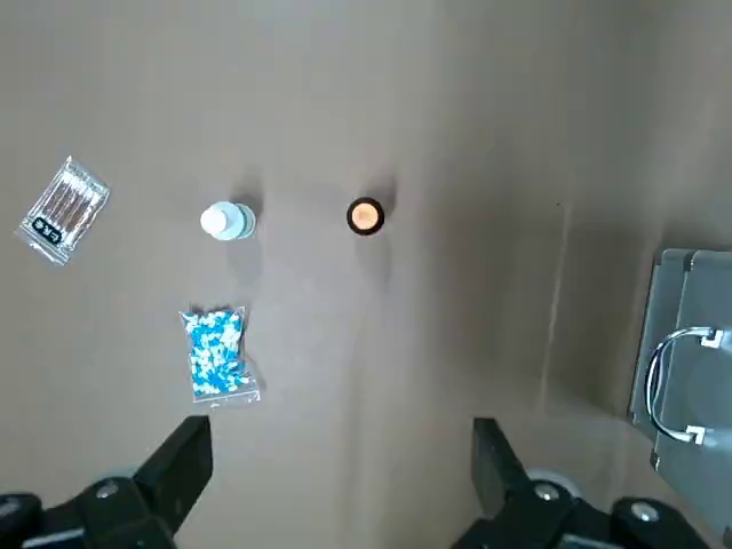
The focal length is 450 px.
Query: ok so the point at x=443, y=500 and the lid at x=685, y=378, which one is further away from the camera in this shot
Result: the point at x=443, y=500
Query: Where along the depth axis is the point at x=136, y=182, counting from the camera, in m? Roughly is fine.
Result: approximately 0.59 m
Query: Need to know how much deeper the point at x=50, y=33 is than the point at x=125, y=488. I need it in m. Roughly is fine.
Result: approximately 0.47 m
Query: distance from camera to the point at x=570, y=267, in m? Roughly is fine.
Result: approximately 0.60 m
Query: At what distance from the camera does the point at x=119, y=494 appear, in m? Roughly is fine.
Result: approximately 0.09 m
